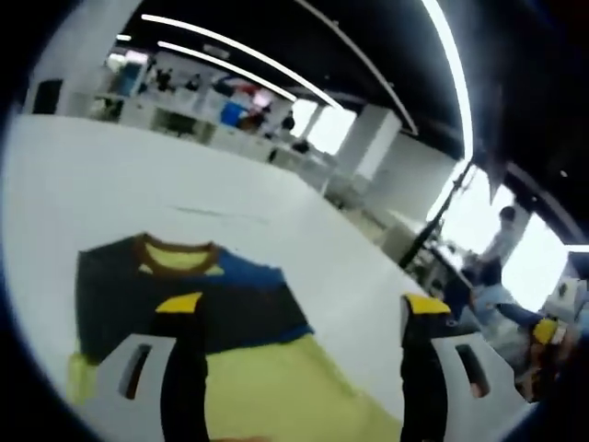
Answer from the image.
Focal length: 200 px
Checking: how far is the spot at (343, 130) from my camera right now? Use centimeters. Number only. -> 579.5
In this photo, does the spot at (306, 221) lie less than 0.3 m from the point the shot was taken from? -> no
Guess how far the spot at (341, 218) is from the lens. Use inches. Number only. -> 34.8
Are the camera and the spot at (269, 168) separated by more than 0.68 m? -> yes
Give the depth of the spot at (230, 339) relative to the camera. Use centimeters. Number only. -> 19.1
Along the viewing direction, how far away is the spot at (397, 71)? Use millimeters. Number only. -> 2369
